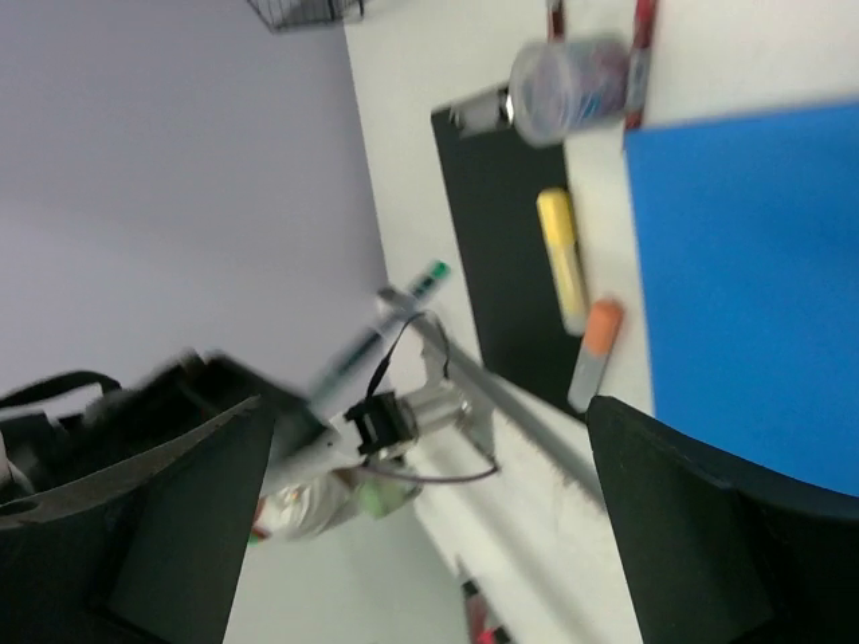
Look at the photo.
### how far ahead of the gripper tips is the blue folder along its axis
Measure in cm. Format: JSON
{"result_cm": 14.6}

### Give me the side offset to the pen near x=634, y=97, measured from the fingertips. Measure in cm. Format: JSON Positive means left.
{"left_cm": -12.3}

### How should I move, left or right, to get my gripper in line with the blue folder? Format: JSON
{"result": "right"}

